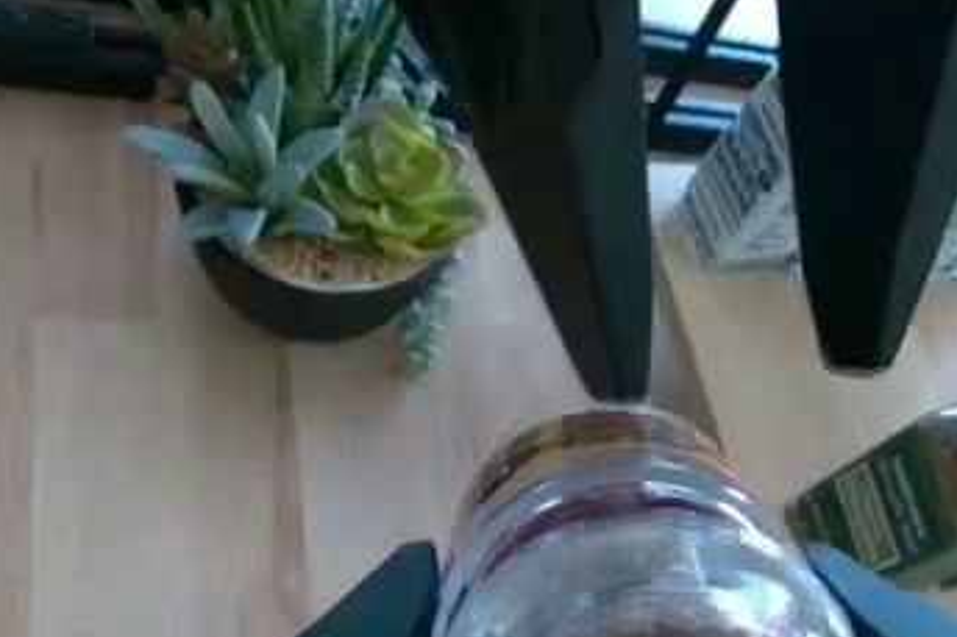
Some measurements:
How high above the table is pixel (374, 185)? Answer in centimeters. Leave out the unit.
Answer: 7.9
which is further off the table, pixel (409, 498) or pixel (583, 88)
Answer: pixel (583, 88)
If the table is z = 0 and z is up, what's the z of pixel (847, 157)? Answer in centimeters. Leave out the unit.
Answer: 23.6
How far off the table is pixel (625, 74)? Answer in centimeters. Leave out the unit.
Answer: 25.0
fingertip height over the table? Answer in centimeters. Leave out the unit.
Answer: 21.7
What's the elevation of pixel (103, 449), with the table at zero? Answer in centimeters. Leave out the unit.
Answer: 0.0
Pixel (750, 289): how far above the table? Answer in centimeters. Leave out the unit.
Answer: 4.4
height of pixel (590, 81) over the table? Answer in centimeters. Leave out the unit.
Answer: 24.9
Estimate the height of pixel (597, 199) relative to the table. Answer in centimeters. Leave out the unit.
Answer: 24.0
